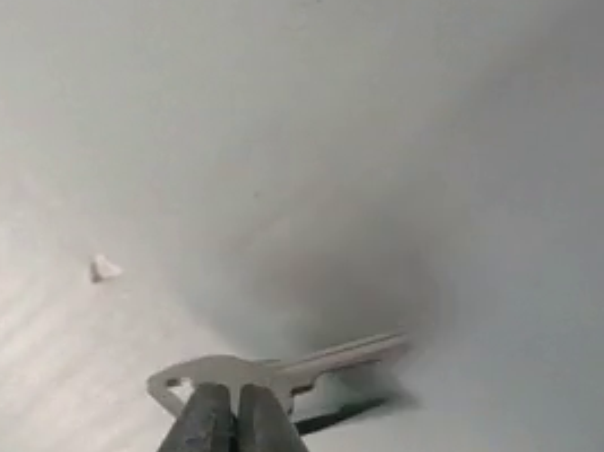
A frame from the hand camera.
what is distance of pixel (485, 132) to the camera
Pixel (485, 132) lies at roughly 184 millimeters from the camera.
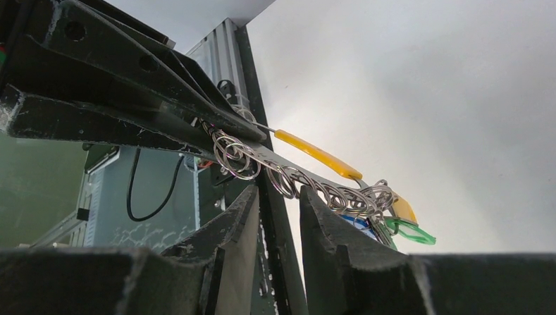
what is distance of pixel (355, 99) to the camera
Pixel (355, 99) lies at roughly 400 millimeters from the camera.
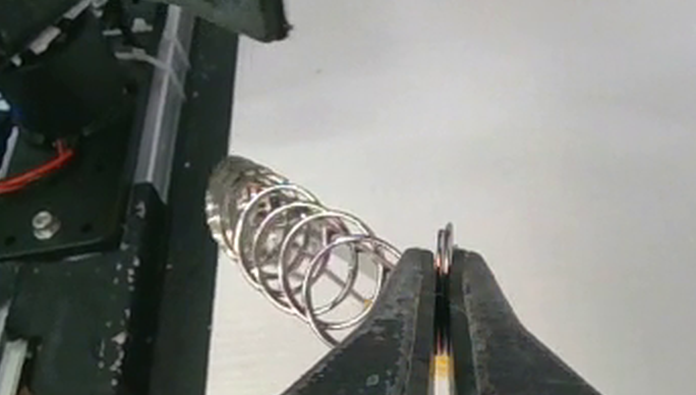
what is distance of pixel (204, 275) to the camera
Pixel (204, 275) lies at roughly 445 millimeters from the camera.
